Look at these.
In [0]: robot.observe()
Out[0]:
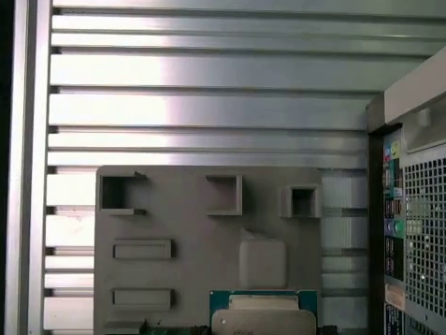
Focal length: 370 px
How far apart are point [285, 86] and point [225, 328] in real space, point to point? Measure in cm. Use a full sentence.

Point [225, 328] lies at a distance from point [285, 86] of about 28 centimeters.

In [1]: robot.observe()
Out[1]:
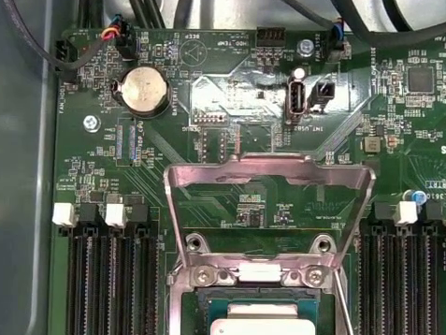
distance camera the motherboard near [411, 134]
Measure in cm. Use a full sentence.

The motherboard near [411, 134] is at a depth of 16 centimeters.

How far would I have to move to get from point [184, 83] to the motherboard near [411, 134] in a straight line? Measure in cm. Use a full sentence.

The distance of point [184, 83] from the motherboard near [411, 134] is about 10 centimeters.

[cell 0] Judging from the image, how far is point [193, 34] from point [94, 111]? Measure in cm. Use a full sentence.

The Euclidean distance from point [193, 34] to point [94, 111] measures 12 centimeters.

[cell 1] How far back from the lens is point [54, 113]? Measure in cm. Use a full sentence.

The scene depth at point [54, 113] is 17 centimeters.

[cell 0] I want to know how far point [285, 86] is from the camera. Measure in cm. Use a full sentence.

The camera is separated from point [285, 86] by 38 centimeters.

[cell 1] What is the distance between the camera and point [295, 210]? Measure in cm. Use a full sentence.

The distance between the lens and point [295, 210] is 16 centimeters.

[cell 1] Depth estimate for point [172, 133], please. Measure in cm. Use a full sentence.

Point [172, 133] sits 17 centimeters from the camera.

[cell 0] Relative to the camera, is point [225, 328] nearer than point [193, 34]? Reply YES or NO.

YES.

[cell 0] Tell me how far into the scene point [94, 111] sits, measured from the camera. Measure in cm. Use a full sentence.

Point [94, 111] has a depth from the camera of 38 centimeters.

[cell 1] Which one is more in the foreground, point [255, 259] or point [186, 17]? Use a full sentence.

Weighing point [255, 259] against point [186, 17] for camera distance, the nearer is point [255, 259].

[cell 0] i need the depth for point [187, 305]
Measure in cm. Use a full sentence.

The range from the camera to point [187, 305] is 35 centimeters.

